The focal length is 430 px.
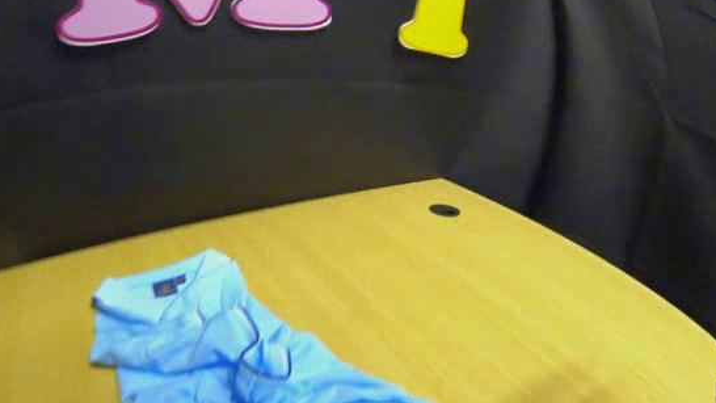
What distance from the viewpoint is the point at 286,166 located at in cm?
61.9

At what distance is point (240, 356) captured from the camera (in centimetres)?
27.8

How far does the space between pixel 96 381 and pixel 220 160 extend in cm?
36.8

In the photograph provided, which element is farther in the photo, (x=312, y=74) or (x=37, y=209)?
(x=312, y=74)

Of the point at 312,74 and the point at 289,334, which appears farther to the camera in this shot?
the point at 312,74

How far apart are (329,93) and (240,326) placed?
416 millimetres

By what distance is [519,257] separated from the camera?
1.874 feet

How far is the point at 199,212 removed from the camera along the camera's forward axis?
1.886 ft

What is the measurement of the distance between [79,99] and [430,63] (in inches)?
21.53

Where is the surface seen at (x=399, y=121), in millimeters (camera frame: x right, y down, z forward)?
(77, -154, 707)

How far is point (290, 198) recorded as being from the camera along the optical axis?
653 millimetres

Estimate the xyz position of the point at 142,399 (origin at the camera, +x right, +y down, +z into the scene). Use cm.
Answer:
(-15.0, 16.2, 24.0)

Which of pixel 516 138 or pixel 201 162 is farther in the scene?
pixel 516 138

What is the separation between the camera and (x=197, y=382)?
0.272 m

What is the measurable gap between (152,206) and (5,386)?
0.345 meters

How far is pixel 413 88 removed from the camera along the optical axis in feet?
2.282

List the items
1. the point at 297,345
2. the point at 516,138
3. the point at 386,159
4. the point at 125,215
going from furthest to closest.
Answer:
the point at 516,138 → the point at 386,159 → the point at 125,215 → the point at 297,345

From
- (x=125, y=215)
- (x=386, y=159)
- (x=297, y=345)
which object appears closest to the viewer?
(x=297, y=345)

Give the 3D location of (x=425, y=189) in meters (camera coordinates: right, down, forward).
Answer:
(0.128, -0.029, 0.785)

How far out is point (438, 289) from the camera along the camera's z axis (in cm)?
47.4

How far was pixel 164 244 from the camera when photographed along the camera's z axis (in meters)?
0.534

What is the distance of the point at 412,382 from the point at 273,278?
0.723 ft

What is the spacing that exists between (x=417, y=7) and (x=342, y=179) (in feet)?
1.191
